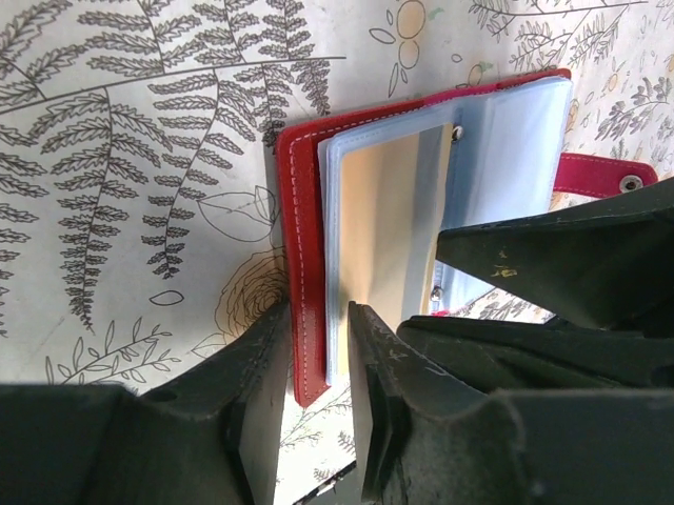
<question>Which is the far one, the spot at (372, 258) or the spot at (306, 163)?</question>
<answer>the spot at (372, 258)</answer>
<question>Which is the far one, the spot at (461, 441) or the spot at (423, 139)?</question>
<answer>the spot at (423, 139)</answer>
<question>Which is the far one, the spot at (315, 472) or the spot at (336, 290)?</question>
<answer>the spot at (315, 472)</answer>
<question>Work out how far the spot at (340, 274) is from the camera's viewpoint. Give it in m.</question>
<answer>0.148 meters</answer>
